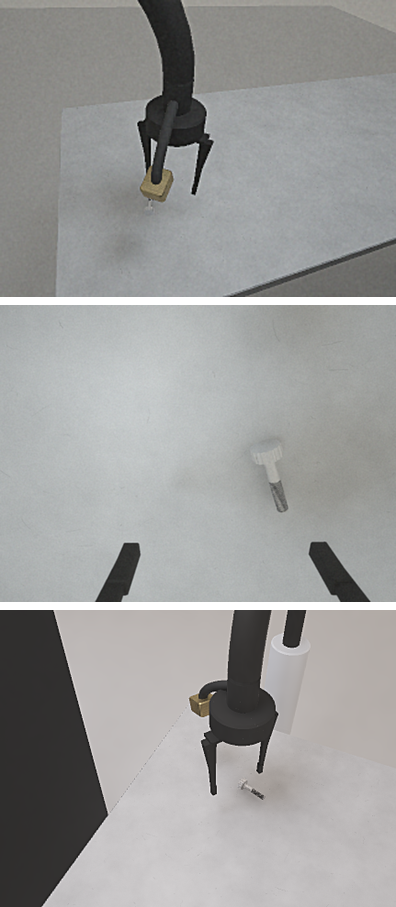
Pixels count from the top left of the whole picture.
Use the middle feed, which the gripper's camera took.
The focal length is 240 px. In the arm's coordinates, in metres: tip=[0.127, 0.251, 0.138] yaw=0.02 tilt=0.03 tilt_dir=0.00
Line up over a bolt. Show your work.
Bolt: at (268, 457)
Going straight down, the gripper lands at: (213, 483)
Offset right in the picture ≈ 0.032 m
Offset up in the picture ≈ 0.025 m
Picture right, in the arm's axes = (cos(yaw), sin(yaw)) = (cos(0.02), sin(0.02)) = (1.000, 0.020)
Picture up, in the arm's axes = (-sin(yaw), cos(yaw)) = (-0.020, 1.000)
Move = offset right * picture right + offset up * picture up = 0.032 * (1.000, 0.020) + 0.025 * (-0.020, 1.000) = (0.032, 0.026) m
New position = tip + move = (0.127, 0.251) + (0.032, 0.026) = (0.159, 0.277) m
Distance to move = sqrt(0.032^2 + 0.026^2) = 0.041 m
Lined up before moving (within 0.02 m)? 0.041 >= 0.02, so no
